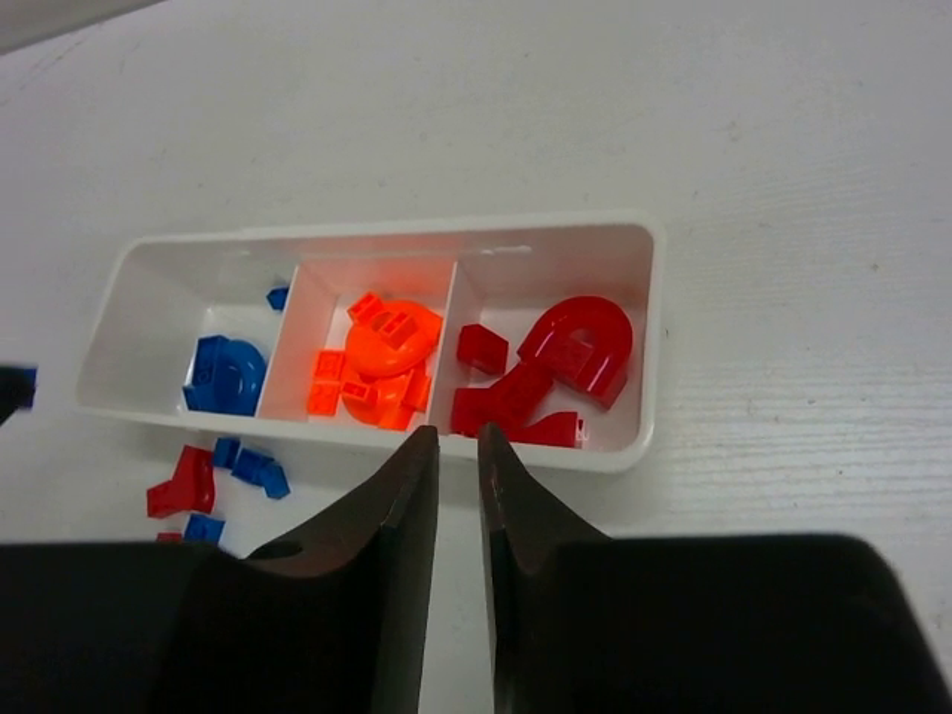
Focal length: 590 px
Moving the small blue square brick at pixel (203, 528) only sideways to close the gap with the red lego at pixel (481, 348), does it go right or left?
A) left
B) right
B)
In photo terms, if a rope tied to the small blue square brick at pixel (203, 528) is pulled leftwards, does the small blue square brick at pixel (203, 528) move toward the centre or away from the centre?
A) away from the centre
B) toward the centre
A)
